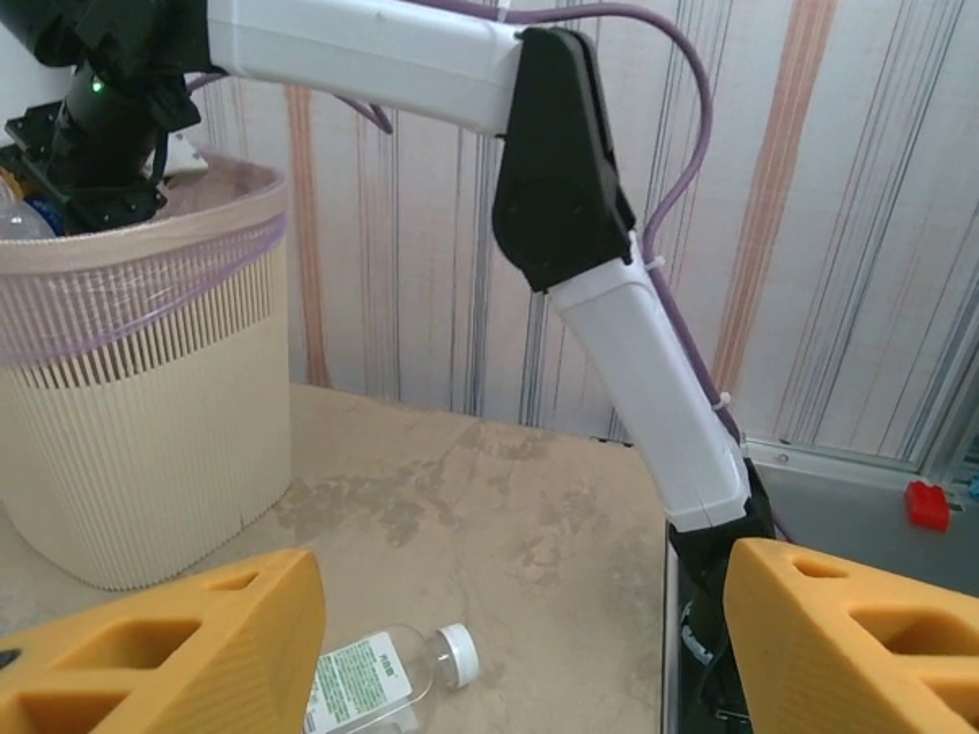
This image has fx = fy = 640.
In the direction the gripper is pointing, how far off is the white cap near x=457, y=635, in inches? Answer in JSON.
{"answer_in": 9.3}
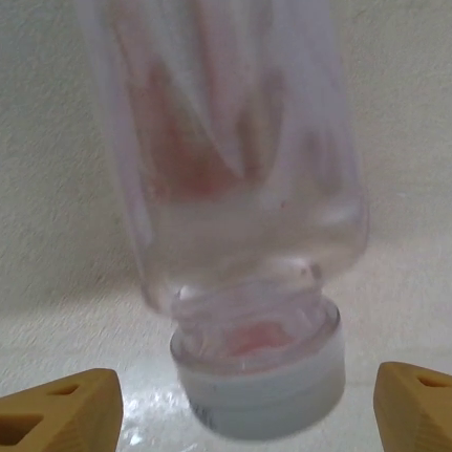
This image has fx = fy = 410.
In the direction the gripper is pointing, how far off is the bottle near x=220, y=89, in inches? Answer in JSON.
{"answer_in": 2.2}
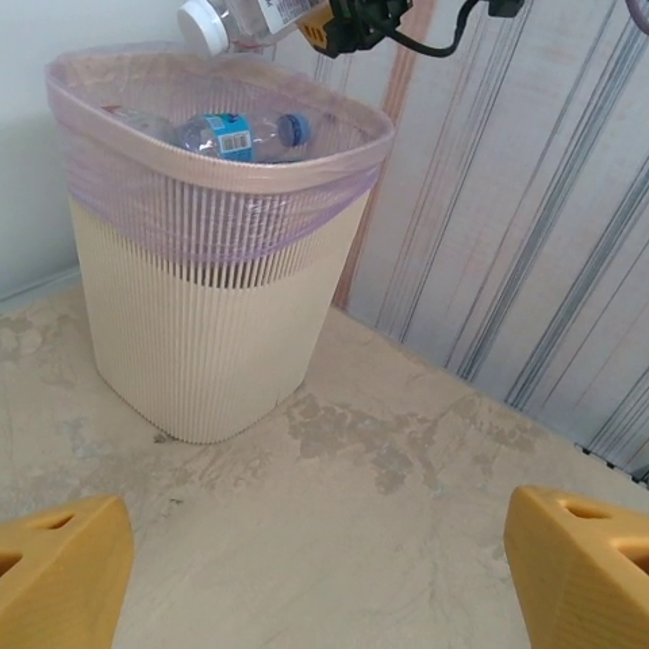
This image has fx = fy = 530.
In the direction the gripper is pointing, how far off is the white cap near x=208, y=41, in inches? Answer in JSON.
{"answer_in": 14.1}
